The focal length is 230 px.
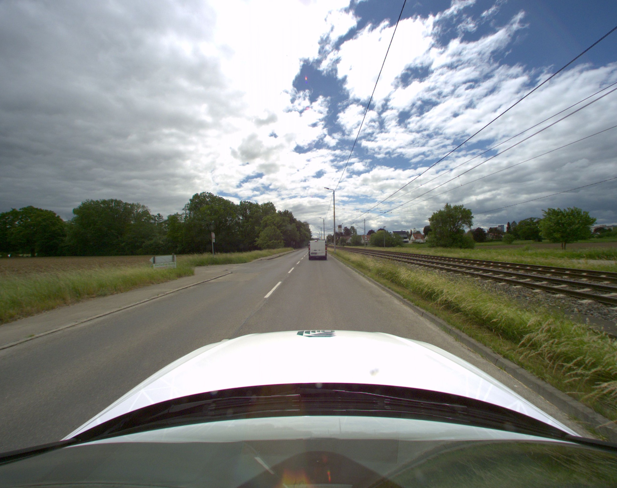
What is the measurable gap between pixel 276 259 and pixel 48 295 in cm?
2116

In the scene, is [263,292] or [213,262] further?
[213,262]

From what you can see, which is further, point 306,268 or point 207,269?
point 207,269

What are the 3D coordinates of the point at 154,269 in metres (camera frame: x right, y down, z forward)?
(-7.60, 1.29, 11.12)

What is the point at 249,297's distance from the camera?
6.86m

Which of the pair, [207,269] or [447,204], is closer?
[207,269]

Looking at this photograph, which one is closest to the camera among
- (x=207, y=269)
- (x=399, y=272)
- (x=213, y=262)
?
(x=399, y=272)

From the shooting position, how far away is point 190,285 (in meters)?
9.50

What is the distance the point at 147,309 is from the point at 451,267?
15448mm

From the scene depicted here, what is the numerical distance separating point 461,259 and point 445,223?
28753mm

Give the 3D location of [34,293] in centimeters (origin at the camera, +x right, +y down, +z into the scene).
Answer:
(-749, 136, 621)

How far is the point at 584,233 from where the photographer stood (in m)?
21.8

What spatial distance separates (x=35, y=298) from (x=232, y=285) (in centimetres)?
512

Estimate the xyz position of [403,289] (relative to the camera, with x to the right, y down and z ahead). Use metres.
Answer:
(2.72, 1.40, 6.94)

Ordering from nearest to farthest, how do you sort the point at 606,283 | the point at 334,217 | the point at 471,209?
the point at 606,283 < the point at 334,217 < the point at 471,209

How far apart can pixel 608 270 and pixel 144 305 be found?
66.0ft

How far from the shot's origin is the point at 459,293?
422 cm

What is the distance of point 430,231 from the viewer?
162 ft

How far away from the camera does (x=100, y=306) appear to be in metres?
6.37

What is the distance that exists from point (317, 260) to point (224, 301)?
51.5 ft

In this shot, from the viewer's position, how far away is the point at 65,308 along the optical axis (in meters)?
6.20

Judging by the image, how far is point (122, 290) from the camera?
8.35 m

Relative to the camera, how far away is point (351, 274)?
11722 millimetres
